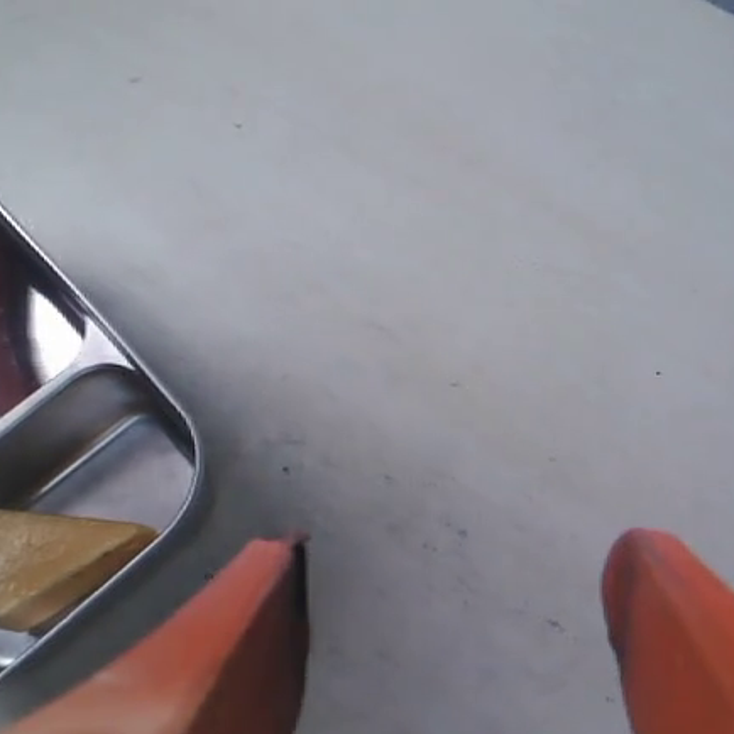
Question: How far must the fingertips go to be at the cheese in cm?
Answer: about 28.9 centimetres

